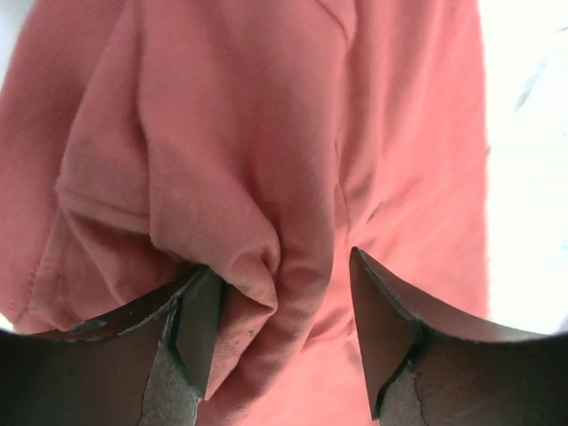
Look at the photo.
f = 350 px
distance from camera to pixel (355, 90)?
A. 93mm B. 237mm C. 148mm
C
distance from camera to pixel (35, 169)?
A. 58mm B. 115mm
B
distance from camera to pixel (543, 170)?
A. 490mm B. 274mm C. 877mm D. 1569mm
B
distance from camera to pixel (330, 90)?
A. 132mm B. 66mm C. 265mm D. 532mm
A
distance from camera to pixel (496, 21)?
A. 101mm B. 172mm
B
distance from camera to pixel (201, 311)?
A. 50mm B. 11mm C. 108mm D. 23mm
C
